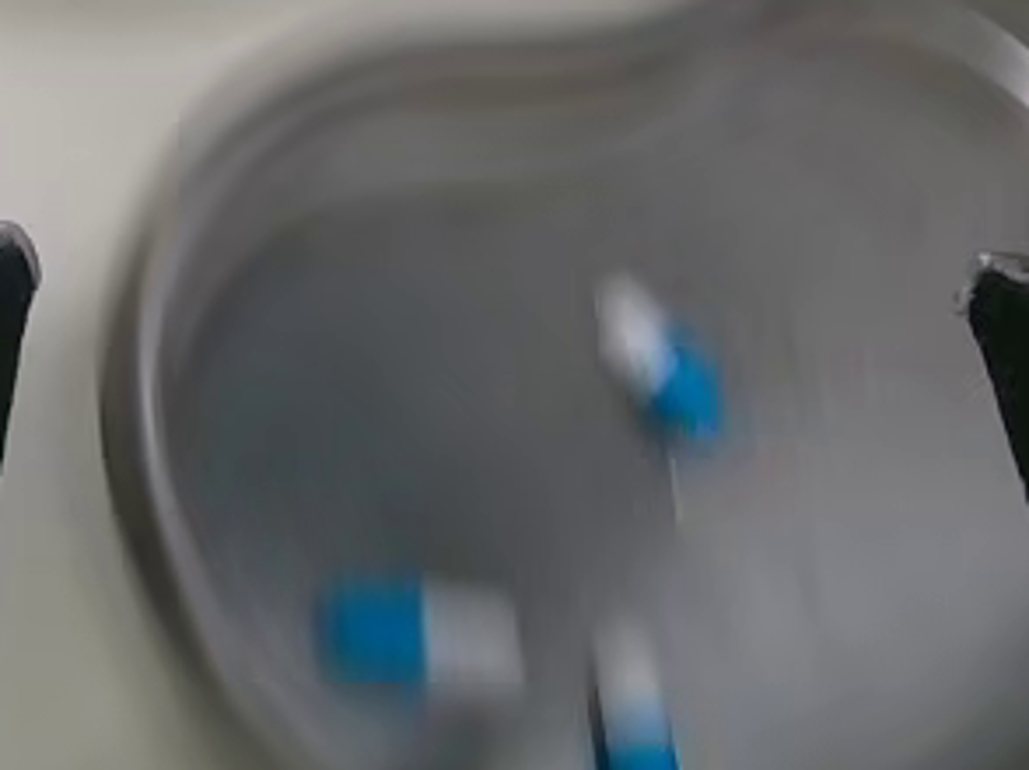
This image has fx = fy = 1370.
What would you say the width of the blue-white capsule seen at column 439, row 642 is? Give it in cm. 1.3 cm
